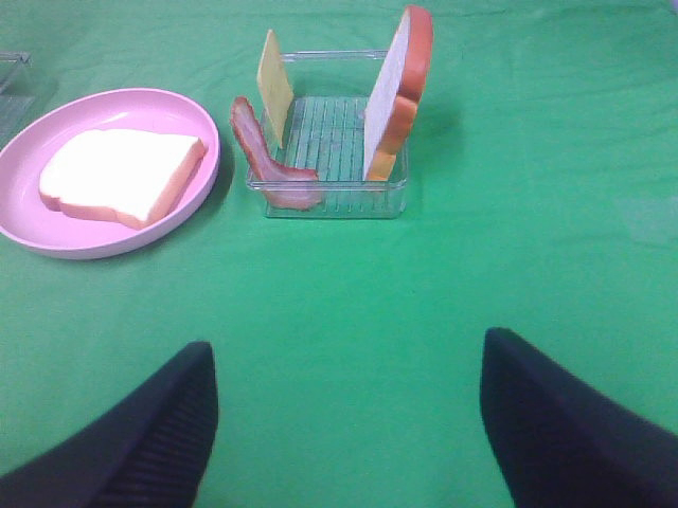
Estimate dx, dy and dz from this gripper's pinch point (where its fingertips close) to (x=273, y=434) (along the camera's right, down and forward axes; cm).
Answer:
(-4.8, 9.1, 23.1)

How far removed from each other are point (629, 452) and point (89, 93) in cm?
64.3

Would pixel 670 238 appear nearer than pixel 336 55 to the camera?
Yes

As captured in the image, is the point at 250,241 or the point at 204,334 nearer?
the point at 204,334

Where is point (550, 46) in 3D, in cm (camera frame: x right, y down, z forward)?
(23.9, -21.5, 60.7)

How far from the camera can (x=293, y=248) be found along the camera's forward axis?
1.457 feet

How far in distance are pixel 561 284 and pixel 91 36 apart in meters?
0.621

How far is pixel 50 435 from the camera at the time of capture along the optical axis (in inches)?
14.05

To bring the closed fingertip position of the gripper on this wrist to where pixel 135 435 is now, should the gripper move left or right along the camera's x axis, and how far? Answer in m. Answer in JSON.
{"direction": "left", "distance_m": 0.035}

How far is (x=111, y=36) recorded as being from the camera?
67.1 centimetres

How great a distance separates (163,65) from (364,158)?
0.296m

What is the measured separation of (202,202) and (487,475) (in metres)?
0.320

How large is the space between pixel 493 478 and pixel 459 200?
23.0 cm

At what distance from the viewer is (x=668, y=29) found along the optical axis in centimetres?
61.7

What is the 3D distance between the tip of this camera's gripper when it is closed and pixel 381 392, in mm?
254

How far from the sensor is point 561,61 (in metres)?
0.587

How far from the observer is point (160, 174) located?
475 millimetres

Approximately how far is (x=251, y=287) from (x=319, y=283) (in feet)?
0.178

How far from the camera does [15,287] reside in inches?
17.12

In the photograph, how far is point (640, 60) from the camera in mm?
581

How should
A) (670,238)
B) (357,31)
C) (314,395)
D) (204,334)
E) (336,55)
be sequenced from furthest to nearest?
(357,31)
(336,55)
(670,238)
(204,334)
(314,395)

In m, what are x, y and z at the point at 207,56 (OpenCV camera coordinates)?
(-0.157, -0.212, 0.632)

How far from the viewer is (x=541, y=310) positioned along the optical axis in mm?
392

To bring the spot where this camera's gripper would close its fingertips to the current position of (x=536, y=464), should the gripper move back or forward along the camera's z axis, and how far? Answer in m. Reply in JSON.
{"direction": "back", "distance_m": 0.023}

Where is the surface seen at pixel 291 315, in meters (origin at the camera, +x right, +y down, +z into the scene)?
(-0.036, 0.061, 0.402)

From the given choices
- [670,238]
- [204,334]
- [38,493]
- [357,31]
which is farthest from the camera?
[357,31]

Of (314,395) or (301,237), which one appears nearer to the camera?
(314,395)
